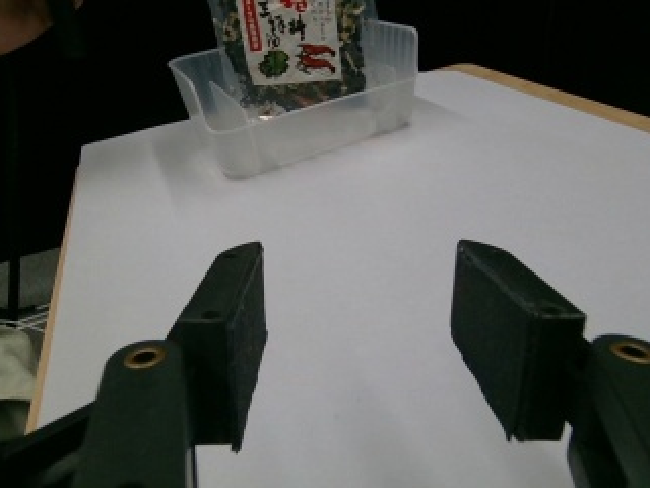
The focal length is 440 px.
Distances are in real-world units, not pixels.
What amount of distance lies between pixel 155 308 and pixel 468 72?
524 millimetres

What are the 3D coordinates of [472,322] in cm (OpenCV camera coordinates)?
(3.1, 1.6, 9.2)

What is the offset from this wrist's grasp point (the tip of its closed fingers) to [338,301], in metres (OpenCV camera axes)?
(0.000, 0.029, 0.158)

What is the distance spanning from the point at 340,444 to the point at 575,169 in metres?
0.304

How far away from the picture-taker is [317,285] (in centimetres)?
28.4

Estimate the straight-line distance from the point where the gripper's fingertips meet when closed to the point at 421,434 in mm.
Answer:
121

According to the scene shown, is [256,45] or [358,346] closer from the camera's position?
[358,346]

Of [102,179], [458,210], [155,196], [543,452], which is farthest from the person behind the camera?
[102,179]

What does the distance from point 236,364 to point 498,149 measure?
39.5cm

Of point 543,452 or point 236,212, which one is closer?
point 543,452

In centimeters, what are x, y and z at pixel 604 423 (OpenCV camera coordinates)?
(3.8, 2.5, 6.0)

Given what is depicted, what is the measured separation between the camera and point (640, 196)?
325 millimetres

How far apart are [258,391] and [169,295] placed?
4.15 inches

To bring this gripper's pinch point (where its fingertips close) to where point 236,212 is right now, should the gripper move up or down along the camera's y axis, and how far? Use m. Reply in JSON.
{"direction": "up", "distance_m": 0.033}

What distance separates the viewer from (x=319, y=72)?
1.472 ft

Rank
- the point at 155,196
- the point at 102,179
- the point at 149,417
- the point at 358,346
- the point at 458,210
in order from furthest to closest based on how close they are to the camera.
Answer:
the point at 102,179 > the point at 155,196 > the point at 458,210 > the point at 358,346 > the point at 149,417

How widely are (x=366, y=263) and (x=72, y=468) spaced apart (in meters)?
0.246

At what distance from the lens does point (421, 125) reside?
1.554ft

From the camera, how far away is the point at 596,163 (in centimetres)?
37.1

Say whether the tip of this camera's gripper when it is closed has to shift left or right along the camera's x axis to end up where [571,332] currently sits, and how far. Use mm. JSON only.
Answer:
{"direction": "right", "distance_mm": 31}

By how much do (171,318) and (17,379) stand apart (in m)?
0.105

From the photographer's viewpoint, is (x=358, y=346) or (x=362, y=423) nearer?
(x=362, y=423)

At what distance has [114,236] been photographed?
14.17 inches

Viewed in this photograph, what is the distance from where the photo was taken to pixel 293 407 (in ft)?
0.704

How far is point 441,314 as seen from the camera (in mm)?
254

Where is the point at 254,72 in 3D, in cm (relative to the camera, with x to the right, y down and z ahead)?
(-7.2, -17.7, 45.4)

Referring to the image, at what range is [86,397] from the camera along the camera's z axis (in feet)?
0.761
